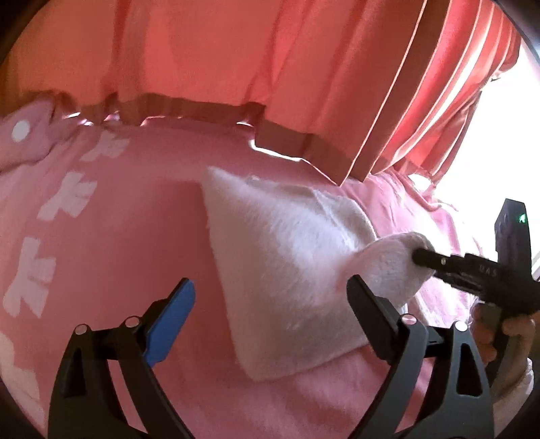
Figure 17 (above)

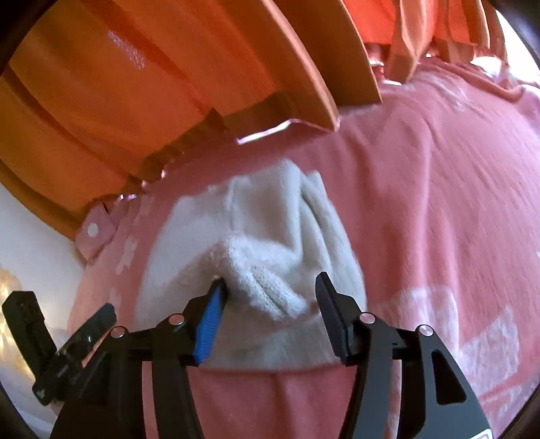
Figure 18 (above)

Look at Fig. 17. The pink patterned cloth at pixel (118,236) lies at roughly 20.3 centimetres from the camera.
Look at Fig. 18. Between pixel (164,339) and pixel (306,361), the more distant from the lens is pixel (306,361).
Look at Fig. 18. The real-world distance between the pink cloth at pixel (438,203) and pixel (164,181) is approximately 63.7 centimetres.
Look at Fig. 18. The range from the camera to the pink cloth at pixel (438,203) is 18.7 centimetres.
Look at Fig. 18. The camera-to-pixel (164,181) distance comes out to 55.3 centimetres.
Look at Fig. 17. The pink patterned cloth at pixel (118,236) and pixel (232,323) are 16.8 centimetres apart.
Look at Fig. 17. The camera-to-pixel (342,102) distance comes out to 38.5 centimetres.
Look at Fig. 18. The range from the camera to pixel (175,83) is 32.4 centimetres.
